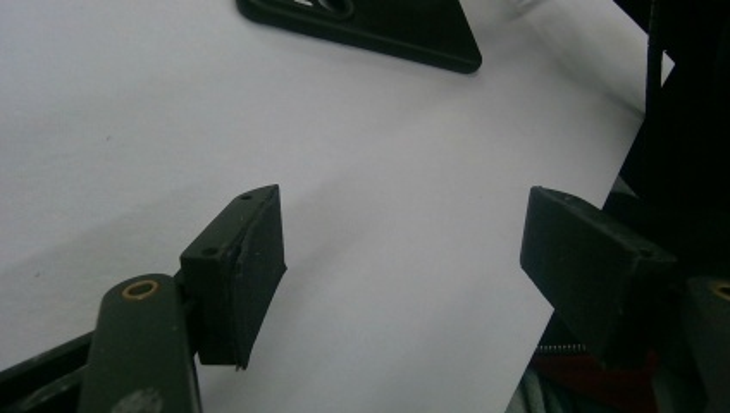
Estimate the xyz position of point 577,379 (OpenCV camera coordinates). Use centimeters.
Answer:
(12.2, 9.9, 21.1)

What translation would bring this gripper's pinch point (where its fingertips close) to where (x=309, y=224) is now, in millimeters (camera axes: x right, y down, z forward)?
(-33, 1, 45)

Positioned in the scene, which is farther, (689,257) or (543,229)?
(689,257)

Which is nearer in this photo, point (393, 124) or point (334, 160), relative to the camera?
point (334, 160)

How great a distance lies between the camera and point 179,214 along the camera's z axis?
137 millimetres

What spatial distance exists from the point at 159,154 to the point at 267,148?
43mm

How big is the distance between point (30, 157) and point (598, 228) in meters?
0.170

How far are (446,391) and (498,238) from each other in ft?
0.286

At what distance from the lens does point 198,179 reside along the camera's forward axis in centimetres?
14.5

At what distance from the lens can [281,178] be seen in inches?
6.35

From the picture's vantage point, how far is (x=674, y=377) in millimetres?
66

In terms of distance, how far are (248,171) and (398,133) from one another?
0.086 meters

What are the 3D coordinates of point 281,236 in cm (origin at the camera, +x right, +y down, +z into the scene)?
(-2.2, 0.8, 10.2)

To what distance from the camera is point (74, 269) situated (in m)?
0.116

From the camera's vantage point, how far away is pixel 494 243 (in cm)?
20.0

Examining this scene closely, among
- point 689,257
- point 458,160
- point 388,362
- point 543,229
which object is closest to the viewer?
point 543,229

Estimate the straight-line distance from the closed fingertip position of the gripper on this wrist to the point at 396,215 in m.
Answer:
0.067

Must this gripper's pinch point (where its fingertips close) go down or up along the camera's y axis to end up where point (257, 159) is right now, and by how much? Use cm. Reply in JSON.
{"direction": "up", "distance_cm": 2.7}

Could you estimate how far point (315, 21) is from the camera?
20.1 cm

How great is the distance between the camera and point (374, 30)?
220mm

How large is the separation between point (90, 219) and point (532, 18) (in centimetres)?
38.4

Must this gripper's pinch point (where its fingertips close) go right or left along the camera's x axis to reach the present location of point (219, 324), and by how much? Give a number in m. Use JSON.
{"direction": "left", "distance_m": 0.037}

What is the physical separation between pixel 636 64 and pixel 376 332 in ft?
1.491

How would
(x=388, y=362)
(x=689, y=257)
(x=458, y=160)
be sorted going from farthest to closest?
(x=689, y=257), (x=458, y=160), (x=388, y=362)

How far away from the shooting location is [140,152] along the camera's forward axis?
14.0cm

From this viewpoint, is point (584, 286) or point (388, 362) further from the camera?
point (388, 362)

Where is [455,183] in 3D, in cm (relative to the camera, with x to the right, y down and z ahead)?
(5.1, -1.2, 20.7)
